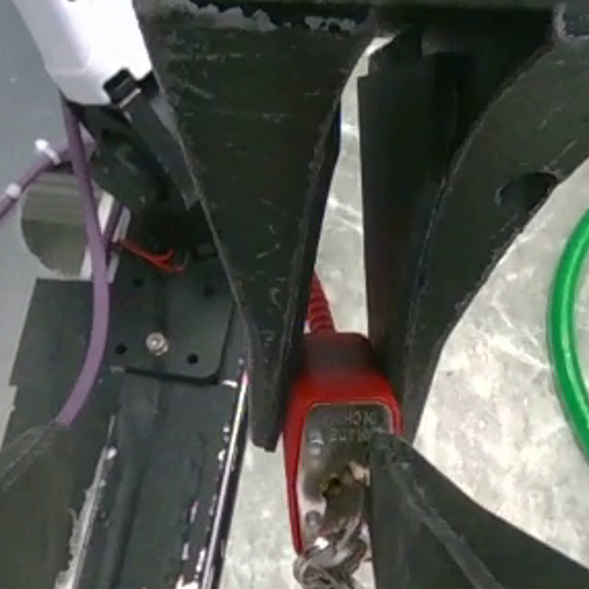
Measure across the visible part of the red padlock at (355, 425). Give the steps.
Physical span ≈ 1.8 cm
Endpoints: (287, 413), (393, 433)
Span in pixels = sqrt((393 - 287)^2 + (433 - 413)^2) = 108 px
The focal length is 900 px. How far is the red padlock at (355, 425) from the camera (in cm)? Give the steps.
Distance from the camera = focal length * physical span / span in pixels = 900 * 1.8 / 108 = 15.0 cm
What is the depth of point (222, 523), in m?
0.45
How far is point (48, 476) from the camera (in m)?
0.14
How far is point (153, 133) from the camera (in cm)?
38.9
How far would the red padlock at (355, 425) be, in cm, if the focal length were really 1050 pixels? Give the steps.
Distance from the camera = focal length * physical span / span in pixels = 1050 * 1.8 / 108 = 17.5 cm
